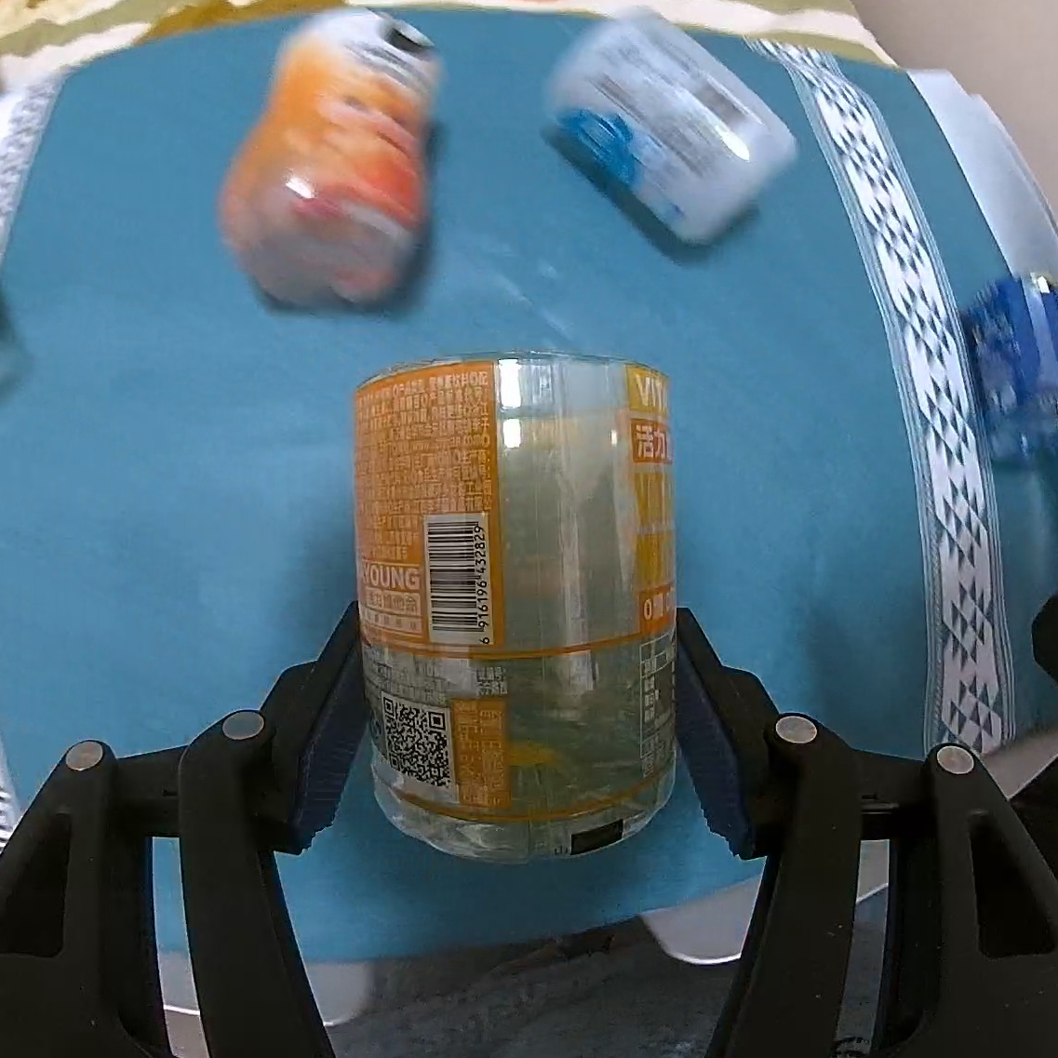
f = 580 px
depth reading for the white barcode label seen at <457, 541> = 7.1 centimetres
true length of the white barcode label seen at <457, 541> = 1.7 centimetres
